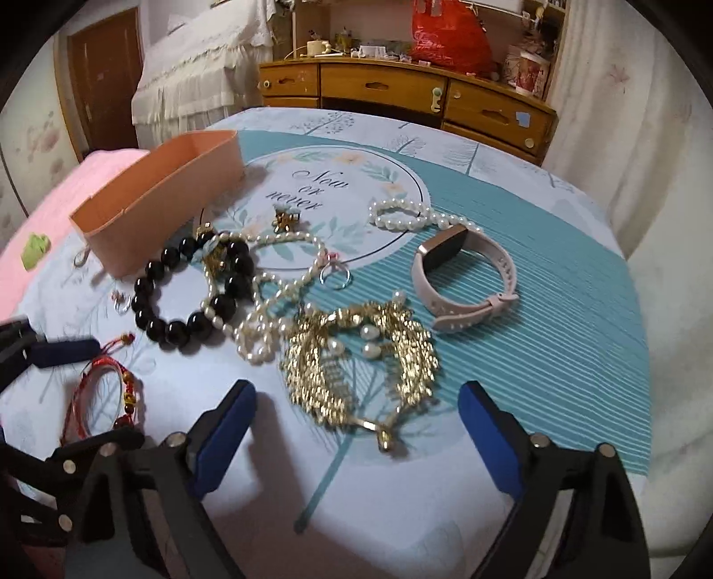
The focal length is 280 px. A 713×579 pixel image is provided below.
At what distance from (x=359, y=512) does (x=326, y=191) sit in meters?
0.220

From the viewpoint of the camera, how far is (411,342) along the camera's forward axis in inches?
5.18

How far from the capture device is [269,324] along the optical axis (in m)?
0.137

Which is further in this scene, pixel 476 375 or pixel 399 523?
pixel 476 375

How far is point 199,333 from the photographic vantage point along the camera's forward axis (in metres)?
0.128

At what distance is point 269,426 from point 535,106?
94.2 cm

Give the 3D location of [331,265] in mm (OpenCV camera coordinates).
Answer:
(-16, -25, 164)

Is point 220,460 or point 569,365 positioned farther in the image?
point 569,365

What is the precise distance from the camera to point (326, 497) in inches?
3.63

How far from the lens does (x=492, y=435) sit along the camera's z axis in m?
0.076

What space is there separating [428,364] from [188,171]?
8.76 inches

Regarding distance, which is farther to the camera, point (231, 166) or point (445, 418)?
point (231, 166)

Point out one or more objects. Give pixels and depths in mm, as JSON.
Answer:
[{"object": "gold comb", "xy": [361, 356], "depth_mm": 130}, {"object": "blush-pink watch", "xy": [464, 285], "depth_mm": 158}]

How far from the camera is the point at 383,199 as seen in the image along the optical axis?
0.207 meters

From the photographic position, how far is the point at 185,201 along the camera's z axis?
181 millimetres

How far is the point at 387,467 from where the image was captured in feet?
0.330

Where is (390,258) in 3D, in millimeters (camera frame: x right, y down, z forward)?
(20, -31, 169)

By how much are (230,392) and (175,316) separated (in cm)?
8.1
